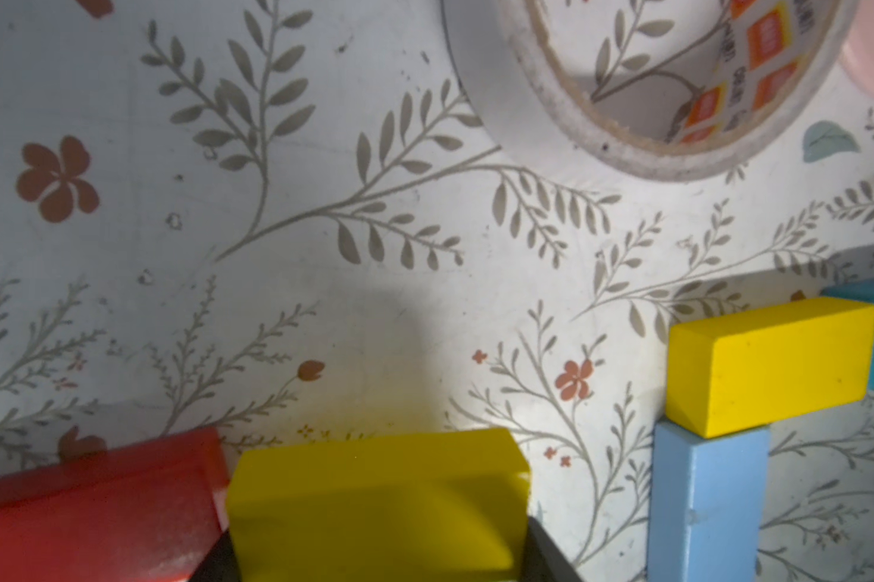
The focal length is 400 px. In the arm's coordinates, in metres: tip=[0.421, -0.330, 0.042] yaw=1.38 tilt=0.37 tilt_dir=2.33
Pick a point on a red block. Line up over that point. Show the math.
Red block: pixel (44, 542)
Where the gripper would land: (383, 538)
Error right in the picture ≈ -0.074 m
Error up in the picture ≈ 0.006 m
Picture right, in the arm's axes = (cos(yaw), sin(yaw)) = (cos(1.38), sin(1.38)) = (0.190, 0.982)
Picture up, in the arm's axes = (-sin(yaw), cos(yaw)) = (-0.982, 0.190)
Move = error right × picture right + error up × picture up = -0.074 × (0.190, 0.982) + 0.006 × (-0.982, 0.190) = (-0.020, -0.072) m
New position = tip + move = (0.421, -0.330) + (-0.020, -0.072) = (0.401, -0.402) m
Distance to move = √((-0.020)² + (-0.072)²) = 0.075 m
Lined up before the move (within 0.02 m)? 0.075 ≥ 0.02, so no
